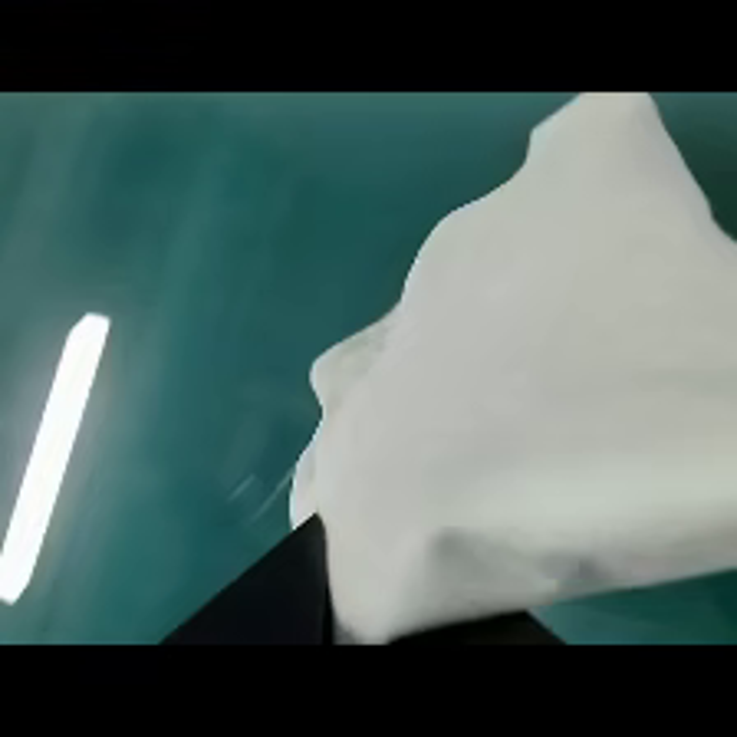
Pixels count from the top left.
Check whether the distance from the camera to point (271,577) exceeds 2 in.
yes
